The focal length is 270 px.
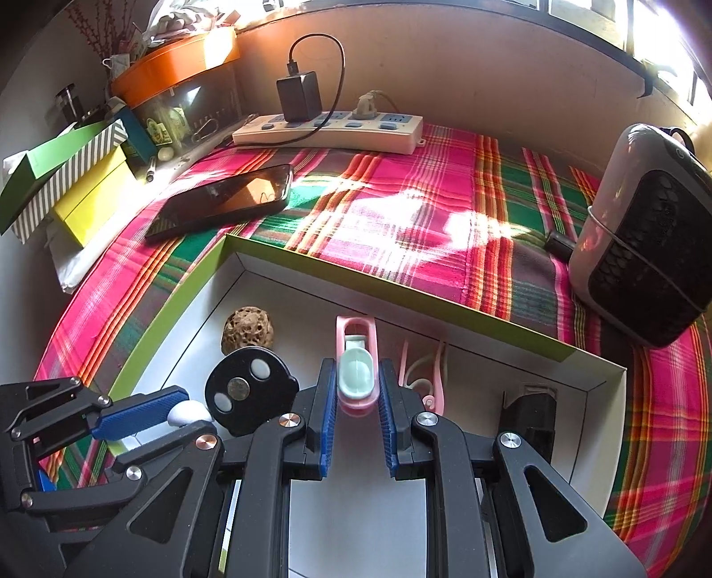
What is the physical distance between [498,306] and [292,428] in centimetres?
13.5

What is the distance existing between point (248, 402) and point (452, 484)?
0.095m

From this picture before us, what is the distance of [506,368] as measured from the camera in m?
0.125

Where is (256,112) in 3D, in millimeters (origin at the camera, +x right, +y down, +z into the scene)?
(-199, -382, 444)

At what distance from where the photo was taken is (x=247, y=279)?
176 mm

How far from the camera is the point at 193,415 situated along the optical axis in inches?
4.10

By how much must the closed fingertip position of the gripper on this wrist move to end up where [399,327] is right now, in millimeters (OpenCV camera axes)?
(23, -22, 13)

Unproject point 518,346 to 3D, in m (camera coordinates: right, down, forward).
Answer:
(0.077, 0.022, 0.111)

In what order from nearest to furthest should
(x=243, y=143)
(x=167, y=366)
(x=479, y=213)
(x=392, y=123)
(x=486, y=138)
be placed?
(x=167, y=366) < (x=479, y=213) < (x=392, y=123) < (x=486, y=138) < (x=243, y=143)

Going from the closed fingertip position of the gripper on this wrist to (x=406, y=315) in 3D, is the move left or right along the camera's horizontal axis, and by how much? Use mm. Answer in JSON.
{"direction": "right", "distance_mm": 24}

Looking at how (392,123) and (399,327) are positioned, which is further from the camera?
(392,123)

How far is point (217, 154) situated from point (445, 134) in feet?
1.070

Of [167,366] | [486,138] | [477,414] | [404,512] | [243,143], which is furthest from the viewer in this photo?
[243,143]

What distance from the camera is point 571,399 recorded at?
0.109m

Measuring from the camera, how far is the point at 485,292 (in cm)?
15.7

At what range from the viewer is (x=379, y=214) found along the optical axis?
203mm

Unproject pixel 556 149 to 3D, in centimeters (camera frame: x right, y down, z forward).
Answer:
(29.4, -21.6, 27.2)

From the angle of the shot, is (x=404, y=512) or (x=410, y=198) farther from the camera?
(x=410, y=198)

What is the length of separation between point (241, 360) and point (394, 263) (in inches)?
4.31

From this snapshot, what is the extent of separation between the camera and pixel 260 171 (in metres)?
0.249

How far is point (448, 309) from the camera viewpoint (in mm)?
116

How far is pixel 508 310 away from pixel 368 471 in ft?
0.394

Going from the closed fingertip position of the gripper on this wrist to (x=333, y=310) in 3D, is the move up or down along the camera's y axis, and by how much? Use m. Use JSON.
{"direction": "up", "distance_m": 0.030}

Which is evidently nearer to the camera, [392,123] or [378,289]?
[378,289]

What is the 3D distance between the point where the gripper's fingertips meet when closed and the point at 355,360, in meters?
0.019

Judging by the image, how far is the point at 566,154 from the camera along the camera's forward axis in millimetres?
266

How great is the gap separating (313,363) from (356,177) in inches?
7.11
